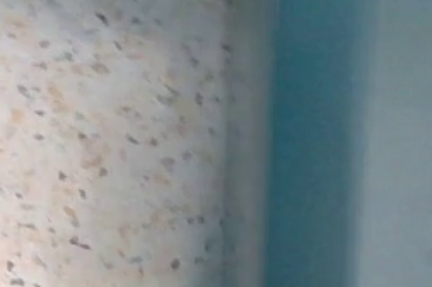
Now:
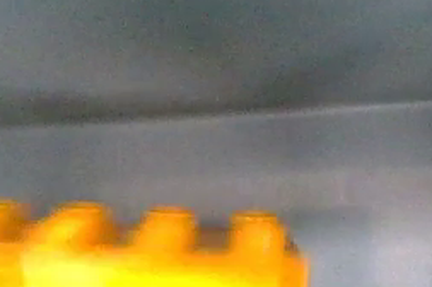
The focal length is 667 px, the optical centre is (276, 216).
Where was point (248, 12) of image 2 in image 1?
out of view
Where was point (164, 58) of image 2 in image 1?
out of view
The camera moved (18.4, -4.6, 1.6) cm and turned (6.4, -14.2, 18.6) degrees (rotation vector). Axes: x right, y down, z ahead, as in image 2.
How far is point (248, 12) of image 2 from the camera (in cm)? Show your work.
In image 1: out of view, so can't triangulate
Estimated depth ≈ 9.2 cm
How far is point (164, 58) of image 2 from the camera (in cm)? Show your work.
In image 1: out of view, so can't triangulate
Estimated depth ≈ 11.0 cm
